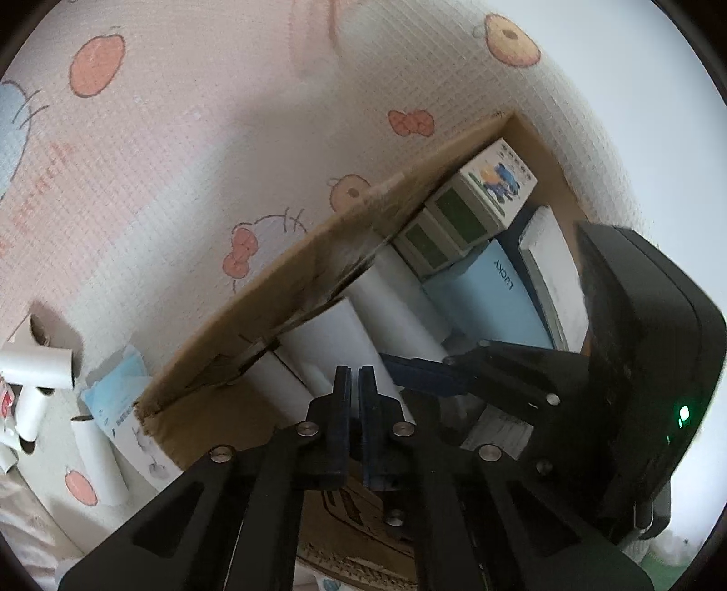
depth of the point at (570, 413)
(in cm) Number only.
8.5
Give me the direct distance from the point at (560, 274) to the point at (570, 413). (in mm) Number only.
148
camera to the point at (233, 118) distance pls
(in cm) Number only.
25.6
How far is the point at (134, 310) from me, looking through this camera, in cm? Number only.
21.9
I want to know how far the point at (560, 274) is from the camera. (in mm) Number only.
188
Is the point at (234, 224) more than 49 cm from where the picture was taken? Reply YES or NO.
NO
